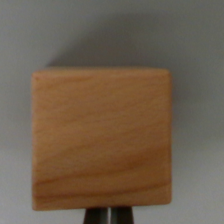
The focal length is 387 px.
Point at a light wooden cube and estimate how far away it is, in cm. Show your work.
Location: (101, 137)
Opposite edges: (101, 68), (101, 207)
Span in pixels = 207 - 68 = 139 px
Real span ~ 4.1 cm
Depth = focal length * real span / span in pixels = 387 * 4.1 / 139 = 11.4 cm
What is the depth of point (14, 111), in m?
0.159
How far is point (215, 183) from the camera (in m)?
0.169
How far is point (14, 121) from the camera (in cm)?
15.9
